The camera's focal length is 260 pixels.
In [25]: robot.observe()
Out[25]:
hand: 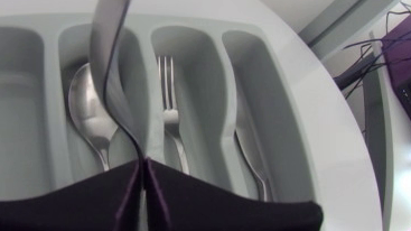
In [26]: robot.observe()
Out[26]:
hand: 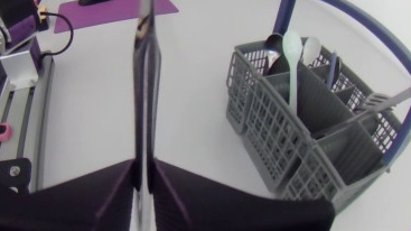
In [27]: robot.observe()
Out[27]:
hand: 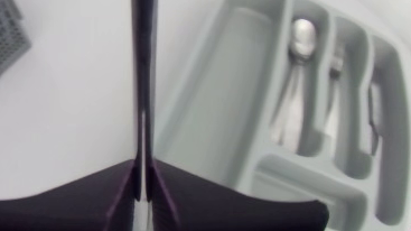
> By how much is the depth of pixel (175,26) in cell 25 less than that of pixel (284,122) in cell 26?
0.068 m
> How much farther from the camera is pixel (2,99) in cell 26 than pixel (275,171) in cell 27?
0.095 m
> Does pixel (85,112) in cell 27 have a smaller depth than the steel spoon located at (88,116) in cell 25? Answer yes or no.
no
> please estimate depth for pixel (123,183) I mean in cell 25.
0.066 m
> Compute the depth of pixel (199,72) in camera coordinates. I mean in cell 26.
0.474 m
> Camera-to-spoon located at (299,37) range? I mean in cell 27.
0.317 m
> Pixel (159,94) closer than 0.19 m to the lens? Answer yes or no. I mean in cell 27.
no
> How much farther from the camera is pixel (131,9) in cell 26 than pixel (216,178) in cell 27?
0.433 m
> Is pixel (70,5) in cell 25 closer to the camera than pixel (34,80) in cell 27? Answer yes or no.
yes
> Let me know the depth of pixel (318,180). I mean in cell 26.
0.218 m
